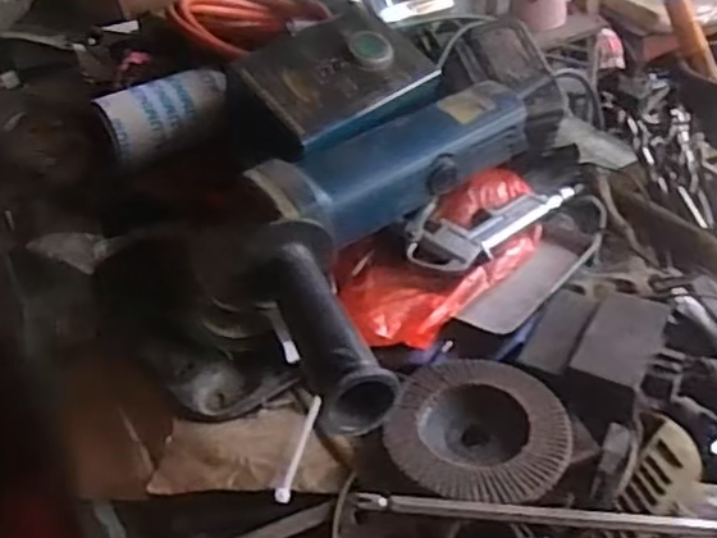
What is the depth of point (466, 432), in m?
0.422
